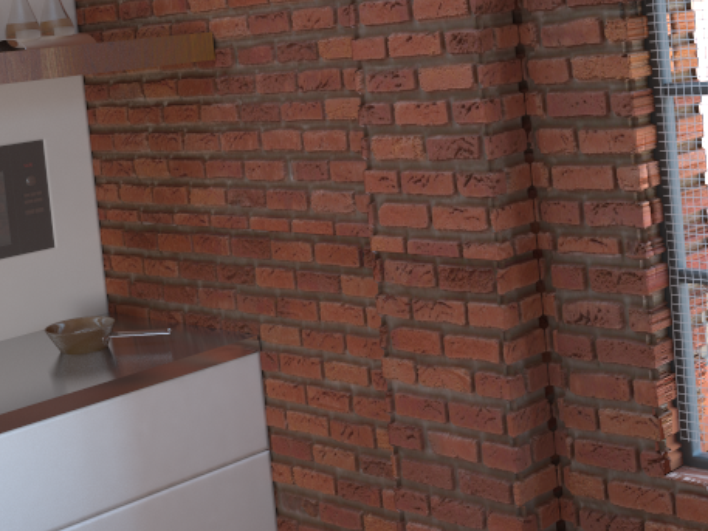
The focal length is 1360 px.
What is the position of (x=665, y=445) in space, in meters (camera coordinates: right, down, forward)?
(0.66, 0.38, 2.96)

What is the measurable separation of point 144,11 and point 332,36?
2.53 ft

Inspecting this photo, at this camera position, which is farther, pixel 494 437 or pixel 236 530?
pixel 236 530

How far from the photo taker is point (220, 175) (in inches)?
149

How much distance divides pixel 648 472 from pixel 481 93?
0.88 meters

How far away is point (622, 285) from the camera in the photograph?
2914 mm

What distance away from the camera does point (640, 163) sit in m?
2.83

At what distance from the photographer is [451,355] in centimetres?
312

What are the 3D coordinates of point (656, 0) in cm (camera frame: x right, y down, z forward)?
(63, -55, 280)

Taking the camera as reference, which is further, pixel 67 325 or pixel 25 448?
pixel 67 325

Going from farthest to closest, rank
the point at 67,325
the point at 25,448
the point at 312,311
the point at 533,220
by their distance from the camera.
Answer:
the point at 67,325, the point at 312,311, the point at 25,448, the point at 533,220

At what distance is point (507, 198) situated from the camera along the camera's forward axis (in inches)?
118

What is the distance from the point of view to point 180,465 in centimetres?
365

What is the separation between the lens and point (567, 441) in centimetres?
311

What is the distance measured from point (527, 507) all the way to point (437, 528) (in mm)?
268

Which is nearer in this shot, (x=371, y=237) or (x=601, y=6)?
(x=601, y=6)

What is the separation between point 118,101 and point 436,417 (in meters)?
1.53

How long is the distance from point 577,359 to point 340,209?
0.76m

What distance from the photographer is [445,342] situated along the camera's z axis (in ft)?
10.2

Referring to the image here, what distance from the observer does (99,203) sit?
4.27 meters

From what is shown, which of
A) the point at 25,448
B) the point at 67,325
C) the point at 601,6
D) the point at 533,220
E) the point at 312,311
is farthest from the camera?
the point at 67,325

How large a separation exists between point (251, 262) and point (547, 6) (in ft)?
4.14

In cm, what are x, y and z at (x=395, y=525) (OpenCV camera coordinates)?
(11, 65, 356)
